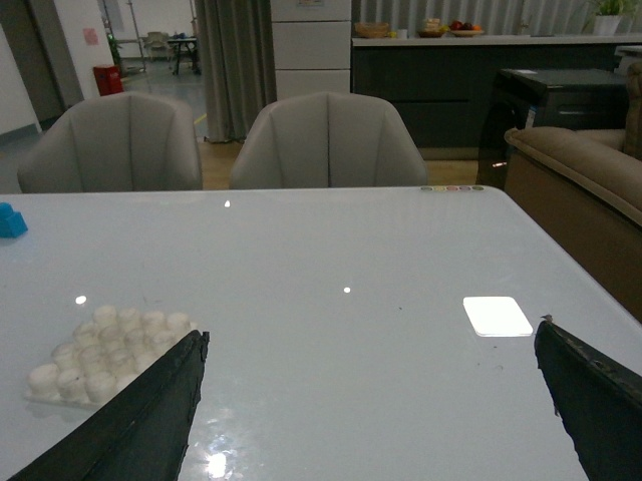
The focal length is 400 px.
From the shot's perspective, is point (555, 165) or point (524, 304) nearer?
point (524, 304)

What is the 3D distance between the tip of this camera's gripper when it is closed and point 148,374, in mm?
47

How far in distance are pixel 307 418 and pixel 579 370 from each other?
0.34 meters

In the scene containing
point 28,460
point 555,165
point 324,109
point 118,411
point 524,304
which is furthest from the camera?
point 555,165

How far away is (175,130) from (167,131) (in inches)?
0.94

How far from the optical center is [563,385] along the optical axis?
0.09 metres

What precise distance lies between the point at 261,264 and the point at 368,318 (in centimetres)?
20.7

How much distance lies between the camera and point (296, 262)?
2.102 ft

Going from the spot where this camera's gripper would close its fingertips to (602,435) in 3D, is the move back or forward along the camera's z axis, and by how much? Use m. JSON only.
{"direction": "back", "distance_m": 0.022}

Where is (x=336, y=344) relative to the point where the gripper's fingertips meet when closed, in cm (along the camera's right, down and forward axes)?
(1.0, 9.5, 37.4)

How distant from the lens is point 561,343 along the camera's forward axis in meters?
0.09

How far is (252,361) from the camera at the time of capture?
45.0cm

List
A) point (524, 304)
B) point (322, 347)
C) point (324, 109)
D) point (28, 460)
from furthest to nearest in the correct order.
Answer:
point (324, 109)
point (524, 304)
point (322, 347)
point (28, 460)

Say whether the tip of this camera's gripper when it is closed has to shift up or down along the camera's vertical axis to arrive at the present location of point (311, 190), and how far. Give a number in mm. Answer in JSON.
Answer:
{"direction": "up", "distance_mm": 146}

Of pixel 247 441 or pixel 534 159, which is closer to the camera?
pixel 247 441

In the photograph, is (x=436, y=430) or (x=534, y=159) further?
(x=534, y=159)

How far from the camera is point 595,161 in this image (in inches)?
48.76

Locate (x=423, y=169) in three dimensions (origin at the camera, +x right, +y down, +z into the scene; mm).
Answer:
(255, -188, 992)

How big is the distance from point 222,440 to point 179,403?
0.32 m

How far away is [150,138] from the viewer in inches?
39.50

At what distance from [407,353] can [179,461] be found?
404 mm

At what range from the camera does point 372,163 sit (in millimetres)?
1026

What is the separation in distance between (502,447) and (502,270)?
31.5cm

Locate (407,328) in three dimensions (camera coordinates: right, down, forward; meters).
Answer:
(0.108, 0.103, 0.498)

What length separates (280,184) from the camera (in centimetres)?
101.7

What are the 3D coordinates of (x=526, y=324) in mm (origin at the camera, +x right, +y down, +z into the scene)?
(259, 100, 502)

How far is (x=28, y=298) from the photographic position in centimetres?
56.1
